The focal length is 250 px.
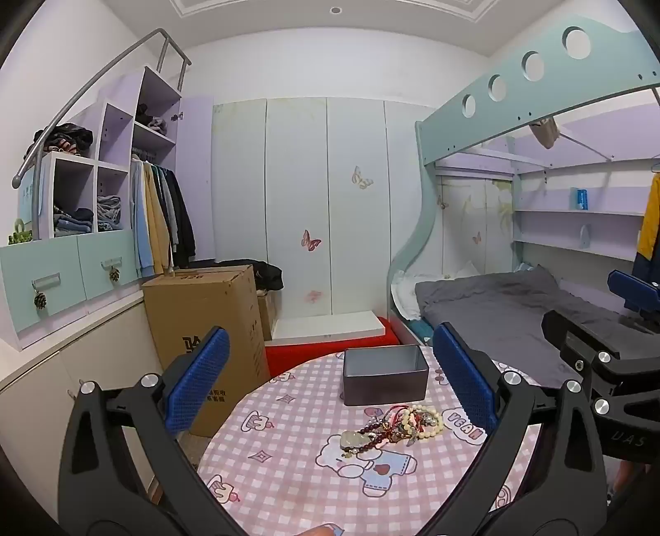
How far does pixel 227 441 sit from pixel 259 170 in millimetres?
1476

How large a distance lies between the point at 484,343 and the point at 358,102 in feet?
5.198

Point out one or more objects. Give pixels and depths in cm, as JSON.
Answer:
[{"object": "beads", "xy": [394, 427], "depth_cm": 30.3}, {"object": "tin", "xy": [386, 375], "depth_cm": 36.4}]

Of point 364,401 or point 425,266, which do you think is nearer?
point 364,401

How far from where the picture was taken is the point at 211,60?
1.333 m

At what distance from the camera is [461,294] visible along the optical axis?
1326mm

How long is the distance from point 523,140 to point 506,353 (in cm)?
170.7

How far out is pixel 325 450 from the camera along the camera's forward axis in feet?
0.911

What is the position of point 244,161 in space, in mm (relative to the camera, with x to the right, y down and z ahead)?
(-545, -583, 1466)

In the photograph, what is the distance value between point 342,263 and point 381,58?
155.7cm

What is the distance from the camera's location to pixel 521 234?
64.30 inches

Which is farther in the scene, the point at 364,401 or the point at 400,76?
the point at 400,76

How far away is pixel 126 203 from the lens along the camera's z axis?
2.901 feet

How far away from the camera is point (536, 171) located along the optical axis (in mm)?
1389

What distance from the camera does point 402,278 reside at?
161.4 cm

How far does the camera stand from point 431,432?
0.284 meters

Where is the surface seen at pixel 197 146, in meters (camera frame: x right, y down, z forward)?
(-0.849, -0.679, 1.353)

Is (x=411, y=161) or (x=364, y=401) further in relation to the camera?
(x=411, y=161)
